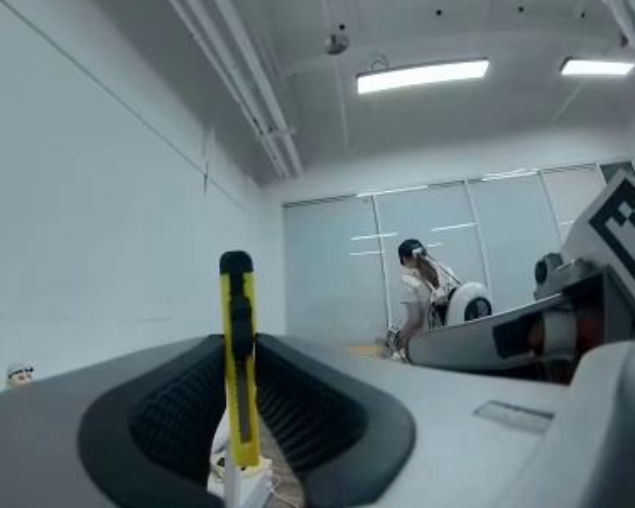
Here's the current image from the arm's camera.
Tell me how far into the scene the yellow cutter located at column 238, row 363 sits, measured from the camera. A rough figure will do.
0.1 m
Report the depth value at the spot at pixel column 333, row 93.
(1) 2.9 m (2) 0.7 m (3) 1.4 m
(1)
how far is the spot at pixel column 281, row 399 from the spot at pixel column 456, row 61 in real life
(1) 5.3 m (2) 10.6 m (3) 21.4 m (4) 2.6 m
(4)
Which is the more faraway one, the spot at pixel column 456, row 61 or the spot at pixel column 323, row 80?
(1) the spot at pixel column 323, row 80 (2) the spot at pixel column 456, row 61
(1)
